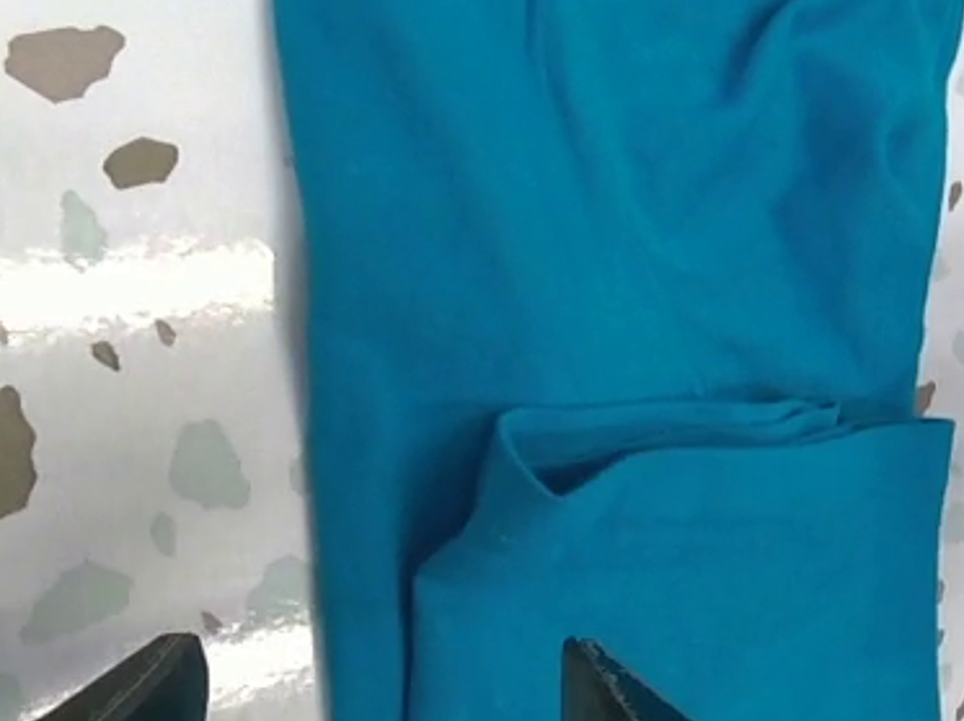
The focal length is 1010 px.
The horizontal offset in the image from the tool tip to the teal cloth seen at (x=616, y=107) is 0.051 m to the right.
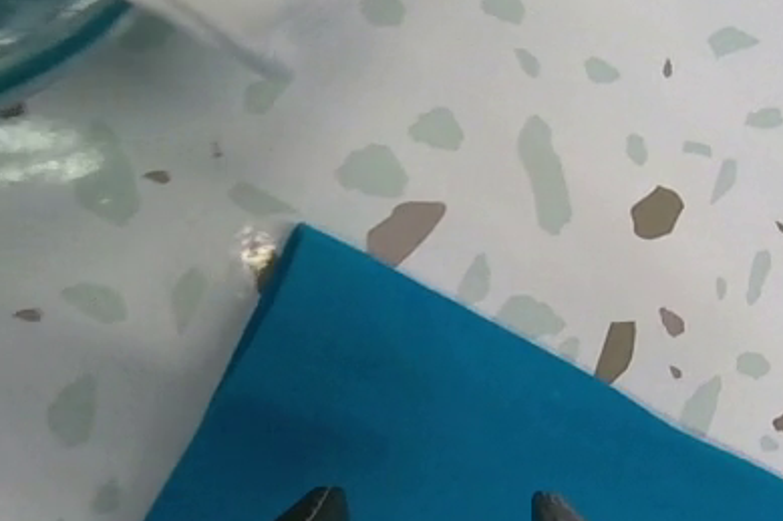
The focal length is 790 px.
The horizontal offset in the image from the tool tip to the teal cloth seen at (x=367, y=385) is 0.021 m to the left.
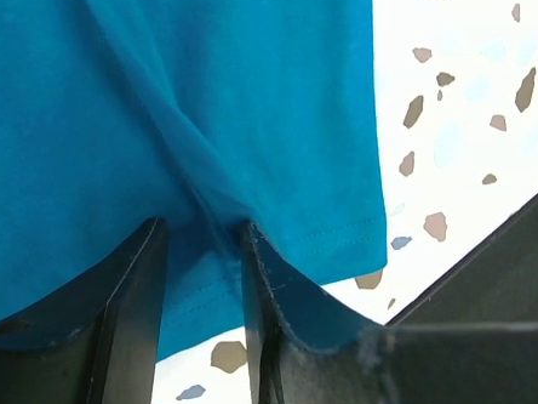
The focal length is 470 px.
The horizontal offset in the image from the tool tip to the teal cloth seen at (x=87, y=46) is 0.030 m to the left.
